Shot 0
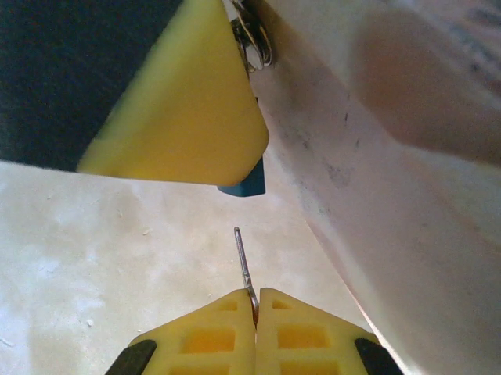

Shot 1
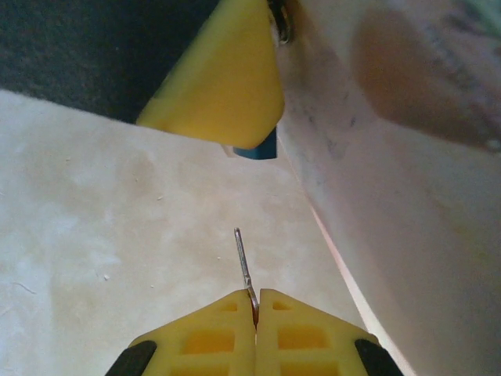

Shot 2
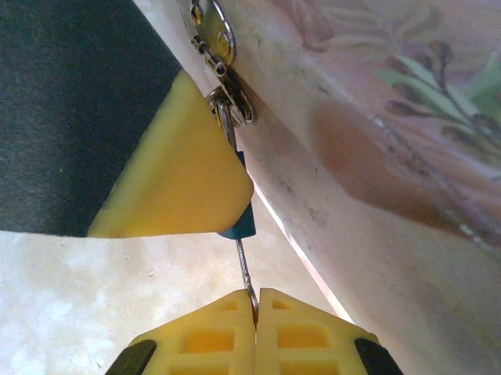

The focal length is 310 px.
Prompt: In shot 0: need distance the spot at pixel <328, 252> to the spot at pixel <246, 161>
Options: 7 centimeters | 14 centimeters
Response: 7 centimeters

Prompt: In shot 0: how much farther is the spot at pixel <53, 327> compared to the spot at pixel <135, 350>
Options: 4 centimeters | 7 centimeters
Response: 7 centimeters

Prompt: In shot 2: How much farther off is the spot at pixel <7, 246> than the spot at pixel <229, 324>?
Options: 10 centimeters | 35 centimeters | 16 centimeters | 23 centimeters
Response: 10 centimeters

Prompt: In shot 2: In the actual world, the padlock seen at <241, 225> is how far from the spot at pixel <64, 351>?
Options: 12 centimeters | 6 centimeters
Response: 12 centimeters

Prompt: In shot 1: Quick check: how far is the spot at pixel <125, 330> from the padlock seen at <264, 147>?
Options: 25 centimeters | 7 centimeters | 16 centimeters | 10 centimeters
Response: 10 centimeters

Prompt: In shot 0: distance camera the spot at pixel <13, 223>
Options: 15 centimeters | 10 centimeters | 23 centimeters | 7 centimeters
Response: 15 centimeters

